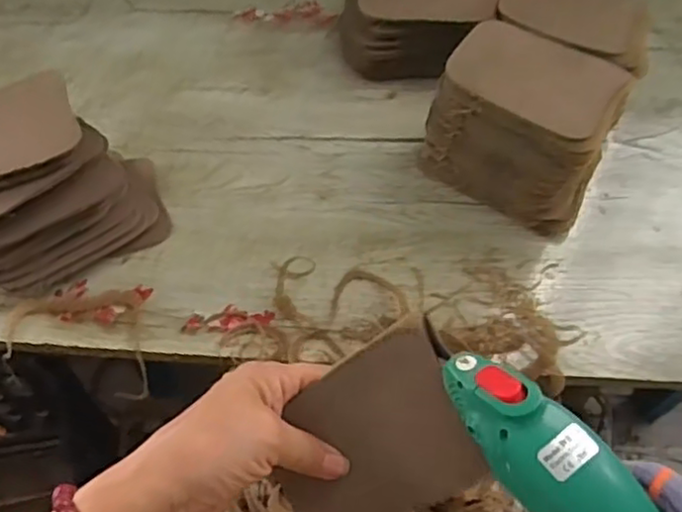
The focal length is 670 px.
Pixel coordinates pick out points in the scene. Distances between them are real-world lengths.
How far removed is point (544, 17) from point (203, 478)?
511 millimetres

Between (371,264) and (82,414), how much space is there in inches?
12.97

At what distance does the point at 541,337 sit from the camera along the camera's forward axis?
0.494m

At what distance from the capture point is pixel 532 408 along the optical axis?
294 mm

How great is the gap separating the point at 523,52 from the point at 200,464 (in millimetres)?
373

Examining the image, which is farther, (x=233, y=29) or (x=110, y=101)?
(x=233, y=29)

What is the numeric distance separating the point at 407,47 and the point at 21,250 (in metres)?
0.374

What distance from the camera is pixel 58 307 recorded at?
0.498m

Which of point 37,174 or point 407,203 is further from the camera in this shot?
point 407,203

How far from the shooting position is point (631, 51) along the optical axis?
2.000 ft

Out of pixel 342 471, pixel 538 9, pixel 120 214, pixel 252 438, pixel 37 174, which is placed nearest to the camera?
pixel 252 438

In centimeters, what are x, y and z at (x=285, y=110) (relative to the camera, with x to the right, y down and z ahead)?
(-5.1, -13.3, 62.5)

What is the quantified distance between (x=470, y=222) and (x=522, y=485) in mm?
293

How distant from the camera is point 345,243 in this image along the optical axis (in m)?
0.540

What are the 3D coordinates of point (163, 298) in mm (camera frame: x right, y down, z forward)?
(-135, 33, 508)

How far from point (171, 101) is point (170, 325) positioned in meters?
0.234

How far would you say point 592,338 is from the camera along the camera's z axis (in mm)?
503

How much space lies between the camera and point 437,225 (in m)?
0.555

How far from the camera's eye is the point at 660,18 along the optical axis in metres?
0.705

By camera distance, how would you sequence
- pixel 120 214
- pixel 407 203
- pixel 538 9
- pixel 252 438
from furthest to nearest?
pixel 538 9
pixel 407 203
pixel 120 214
pixel 252 438

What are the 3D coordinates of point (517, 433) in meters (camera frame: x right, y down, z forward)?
(0.078, 0.078, 0.295)

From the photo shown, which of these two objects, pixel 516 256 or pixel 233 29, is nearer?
pixel 516 256

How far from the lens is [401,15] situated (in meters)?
0.615
